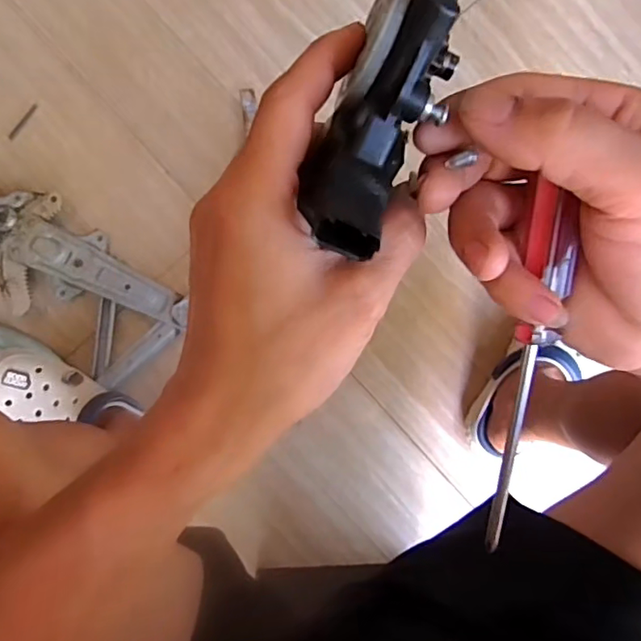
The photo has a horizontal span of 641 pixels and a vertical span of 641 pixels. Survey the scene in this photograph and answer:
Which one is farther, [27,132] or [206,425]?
[27,132]

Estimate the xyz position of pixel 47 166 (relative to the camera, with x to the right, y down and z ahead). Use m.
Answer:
(-0.368, -0.207, 0.741)

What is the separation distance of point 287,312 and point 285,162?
50 mm

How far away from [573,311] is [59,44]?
2.613 feet

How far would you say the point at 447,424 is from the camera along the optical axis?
0.767 m

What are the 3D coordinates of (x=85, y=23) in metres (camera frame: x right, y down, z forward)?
(-0.323, -0.409, 0.759)

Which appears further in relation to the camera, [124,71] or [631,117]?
[124,71]

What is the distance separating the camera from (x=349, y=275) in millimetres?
190

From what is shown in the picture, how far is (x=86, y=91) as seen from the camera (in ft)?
2.481

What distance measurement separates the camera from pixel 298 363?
190 mm

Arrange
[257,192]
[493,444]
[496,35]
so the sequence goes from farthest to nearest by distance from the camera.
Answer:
[496,35] → [493,444] → [257,192]

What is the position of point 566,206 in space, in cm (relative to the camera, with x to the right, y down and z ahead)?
(8.7, -4.1, 19.6)

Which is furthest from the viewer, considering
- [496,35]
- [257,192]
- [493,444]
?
[496,35]

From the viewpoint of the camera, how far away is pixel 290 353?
189 millimetres

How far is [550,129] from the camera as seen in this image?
17.1cm

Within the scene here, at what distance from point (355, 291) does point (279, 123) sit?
63 millimetres

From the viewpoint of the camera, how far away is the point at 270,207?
181mm

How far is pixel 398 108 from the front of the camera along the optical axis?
180 mm

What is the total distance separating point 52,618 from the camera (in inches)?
8.55

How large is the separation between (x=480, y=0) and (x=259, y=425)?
833 mm

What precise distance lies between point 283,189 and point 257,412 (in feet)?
0.256

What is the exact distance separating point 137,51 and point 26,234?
0.968 feet

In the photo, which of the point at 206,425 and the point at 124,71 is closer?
the point at 206,425
